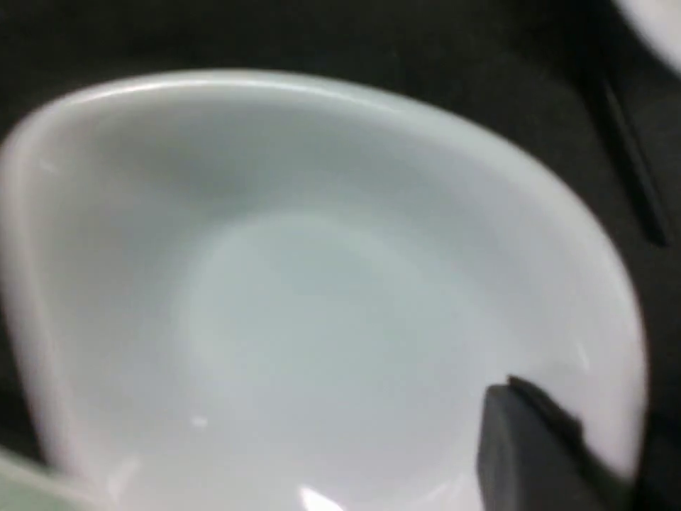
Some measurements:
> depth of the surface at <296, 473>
15.3 centimeters
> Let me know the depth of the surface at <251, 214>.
14.2 centimeters
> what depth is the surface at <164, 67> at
12.9 centimeters
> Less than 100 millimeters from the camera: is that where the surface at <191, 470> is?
nope
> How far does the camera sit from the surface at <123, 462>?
14.6 centimeters
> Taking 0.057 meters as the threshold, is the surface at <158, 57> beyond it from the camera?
yep
